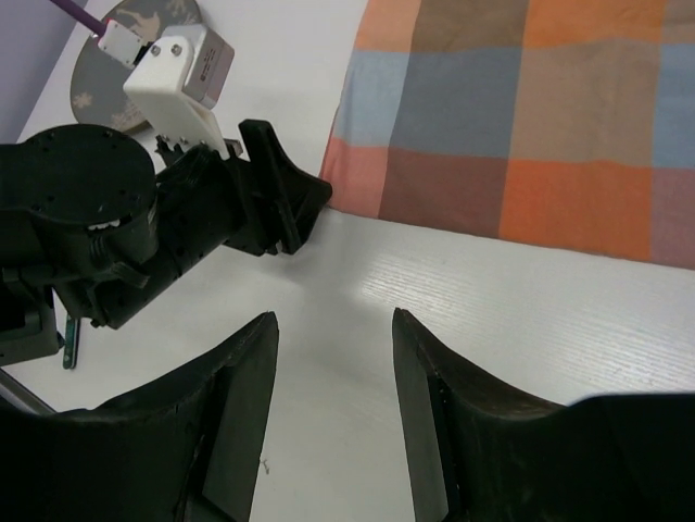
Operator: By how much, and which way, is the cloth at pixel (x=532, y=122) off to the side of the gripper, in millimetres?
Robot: 153 right
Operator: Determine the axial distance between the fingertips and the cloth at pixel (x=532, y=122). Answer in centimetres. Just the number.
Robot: 22.5
